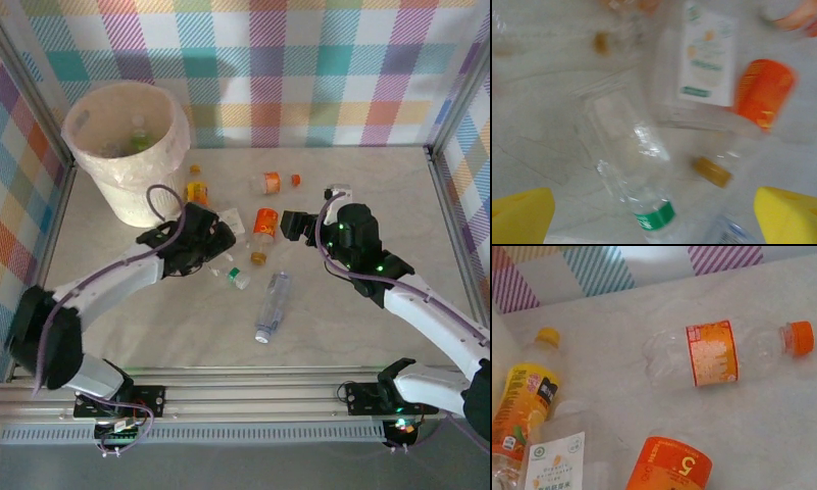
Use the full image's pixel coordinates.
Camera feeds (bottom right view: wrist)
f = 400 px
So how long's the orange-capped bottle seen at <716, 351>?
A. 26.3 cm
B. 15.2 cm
B.
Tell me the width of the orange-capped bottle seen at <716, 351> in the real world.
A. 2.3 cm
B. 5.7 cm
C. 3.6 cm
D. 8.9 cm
B.
